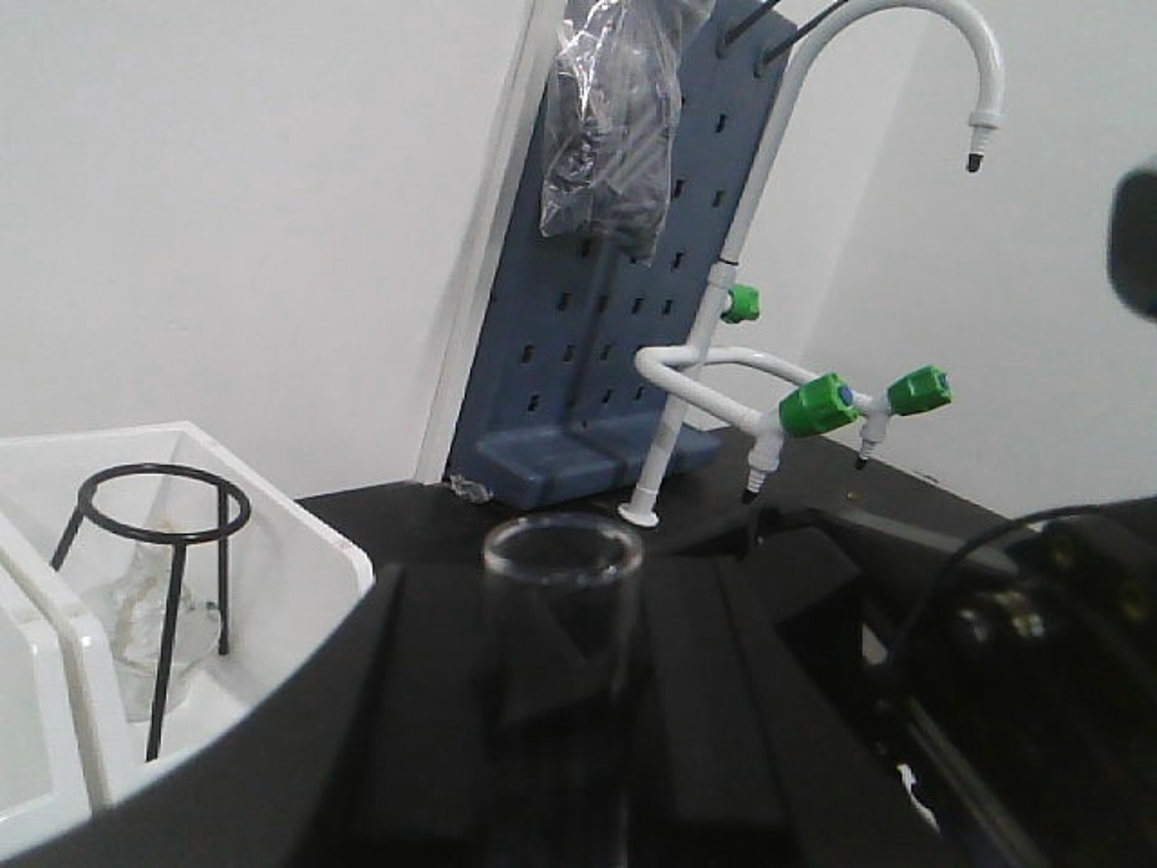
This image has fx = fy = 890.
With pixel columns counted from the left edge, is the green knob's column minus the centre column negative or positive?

positive

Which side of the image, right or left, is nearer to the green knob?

right

